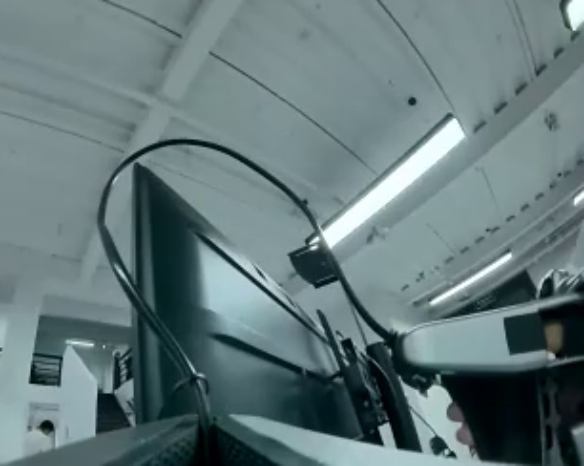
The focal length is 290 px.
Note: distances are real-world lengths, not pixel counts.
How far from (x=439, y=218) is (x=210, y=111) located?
257.3cm

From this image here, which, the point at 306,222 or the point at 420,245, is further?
the point at 420,245

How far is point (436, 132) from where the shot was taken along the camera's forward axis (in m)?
1.559

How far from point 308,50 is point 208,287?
60.77 inches

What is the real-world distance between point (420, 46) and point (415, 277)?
3.130 meters

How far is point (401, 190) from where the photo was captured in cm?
181.0

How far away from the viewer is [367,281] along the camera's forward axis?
145.46 inches

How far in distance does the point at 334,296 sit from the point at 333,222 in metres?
2.051

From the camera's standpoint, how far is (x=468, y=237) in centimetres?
361.1

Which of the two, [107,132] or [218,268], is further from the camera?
[107,132]

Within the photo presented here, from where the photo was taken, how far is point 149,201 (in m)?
0.318

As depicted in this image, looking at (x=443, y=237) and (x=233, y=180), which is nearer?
(x=233, y=180)

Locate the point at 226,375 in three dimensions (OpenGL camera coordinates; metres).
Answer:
(-0.055, -0.129, -0.235)

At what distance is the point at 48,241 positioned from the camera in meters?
1.709

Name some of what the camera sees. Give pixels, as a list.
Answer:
- cable [104, 233]

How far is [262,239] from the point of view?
241.9 centimetres

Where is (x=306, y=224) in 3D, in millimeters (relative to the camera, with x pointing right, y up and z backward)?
(120, 72, -2465)

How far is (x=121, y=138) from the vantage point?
55.91 inches
